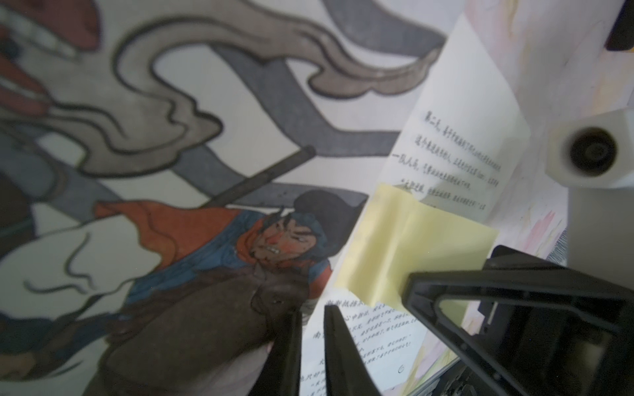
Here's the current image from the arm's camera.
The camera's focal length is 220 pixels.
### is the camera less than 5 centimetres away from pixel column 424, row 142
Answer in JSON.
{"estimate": false}

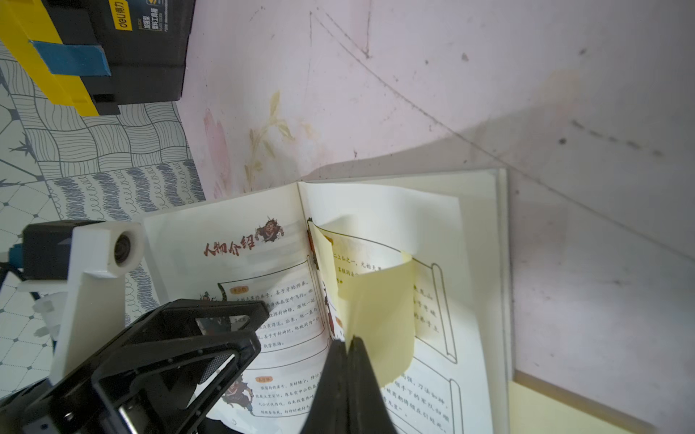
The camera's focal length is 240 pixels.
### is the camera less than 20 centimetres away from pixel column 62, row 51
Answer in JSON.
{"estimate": false}

